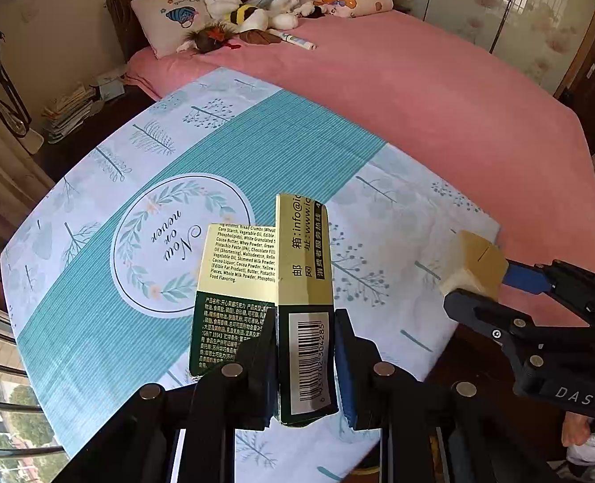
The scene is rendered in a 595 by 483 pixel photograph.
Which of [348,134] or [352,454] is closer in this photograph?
[352,454]

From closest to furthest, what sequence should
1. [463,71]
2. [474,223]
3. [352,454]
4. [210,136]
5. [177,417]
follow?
[177,417], [352,454], [474,223], [210,136], [463,71]

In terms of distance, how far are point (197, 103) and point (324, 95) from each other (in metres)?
0.367

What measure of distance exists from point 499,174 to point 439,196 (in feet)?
1.264

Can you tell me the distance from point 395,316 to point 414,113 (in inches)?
23.94

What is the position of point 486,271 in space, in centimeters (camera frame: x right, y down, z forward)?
(9.6, 1.5, 11.5)

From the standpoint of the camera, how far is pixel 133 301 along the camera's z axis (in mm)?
268

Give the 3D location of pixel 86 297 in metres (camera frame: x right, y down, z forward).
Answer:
(-0.271, 0.069, 0.267)

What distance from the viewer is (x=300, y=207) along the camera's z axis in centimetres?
11.9

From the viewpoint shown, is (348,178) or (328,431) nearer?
(328,431)

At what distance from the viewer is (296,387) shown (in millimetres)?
88

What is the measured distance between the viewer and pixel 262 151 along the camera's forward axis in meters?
0.371

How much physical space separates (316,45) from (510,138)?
767 millimetres

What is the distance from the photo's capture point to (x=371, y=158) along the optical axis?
1.202 feet

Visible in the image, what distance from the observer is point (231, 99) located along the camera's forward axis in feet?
1.445

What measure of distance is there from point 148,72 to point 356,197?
103.8 cm

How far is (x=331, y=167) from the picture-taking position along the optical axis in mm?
357

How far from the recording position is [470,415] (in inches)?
1.80

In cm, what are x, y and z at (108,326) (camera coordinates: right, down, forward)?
(-22.2, 9.7, 25.2)

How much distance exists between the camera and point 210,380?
0.064 meters

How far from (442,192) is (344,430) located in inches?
12.74

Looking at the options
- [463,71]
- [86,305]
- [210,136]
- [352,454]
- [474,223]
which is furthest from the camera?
[463,71]

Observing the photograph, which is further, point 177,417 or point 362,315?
point 362,315
